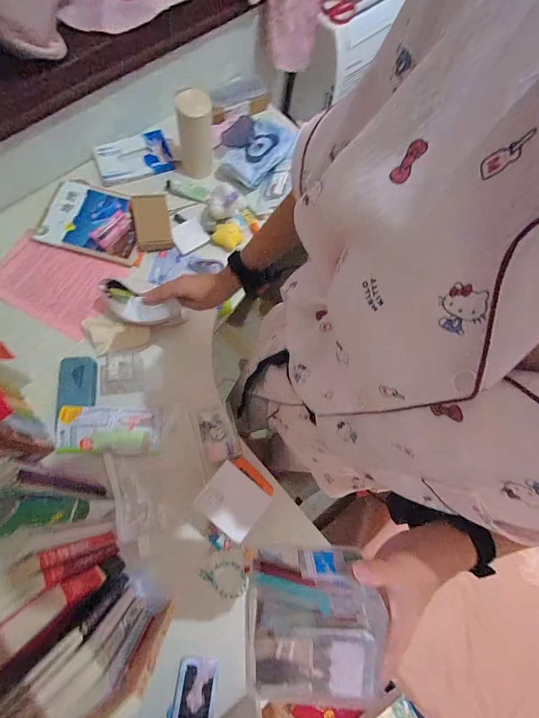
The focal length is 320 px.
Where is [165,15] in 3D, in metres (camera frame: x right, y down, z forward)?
(-0.234, -0.731, 0.734)

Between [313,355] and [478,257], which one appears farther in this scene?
[313,355]

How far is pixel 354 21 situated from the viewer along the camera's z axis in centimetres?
101.2

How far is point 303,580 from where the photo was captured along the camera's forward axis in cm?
24.7

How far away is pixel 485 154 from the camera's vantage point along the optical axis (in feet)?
0.532

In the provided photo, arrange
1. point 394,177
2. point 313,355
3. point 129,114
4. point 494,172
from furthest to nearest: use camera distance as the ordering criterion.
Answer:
point 129,114 > point 313,355 > point 394,177 > point 494,172

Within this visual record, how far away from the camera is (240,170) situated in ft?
2.811

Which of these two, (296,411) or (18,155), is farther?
(18,155)

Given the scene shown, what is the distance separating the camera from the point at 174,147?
0.877 m

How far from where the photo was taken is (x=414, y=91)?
0.178 metres

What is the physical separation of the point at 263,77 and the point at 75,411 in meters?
1.035

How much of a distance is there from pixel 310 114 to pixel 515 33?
3.753 ft

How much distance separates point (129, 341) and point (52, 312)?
20.0 cm

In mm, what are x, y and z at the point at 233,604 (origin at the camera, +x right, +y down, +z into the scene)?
(-69, 460, 541)

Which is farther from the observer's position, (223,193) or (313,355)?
(223,193)

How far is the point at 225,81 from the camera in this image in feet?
3.063

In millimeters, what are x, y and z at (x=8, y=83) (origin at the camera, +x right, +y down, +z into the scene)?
(-525, -539, 632)

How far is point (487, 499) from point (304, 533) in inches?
18.99

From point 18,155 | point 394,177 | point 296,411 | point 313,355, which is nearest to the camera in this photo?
point 394,177

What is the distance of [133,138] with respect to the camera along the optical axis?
33.32 inches

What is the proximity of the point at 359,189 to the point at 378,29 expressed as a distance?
1.213 m

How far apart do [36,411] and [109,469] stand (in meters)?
0.207

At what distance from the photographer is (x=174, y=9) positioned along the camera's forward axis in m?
0.745
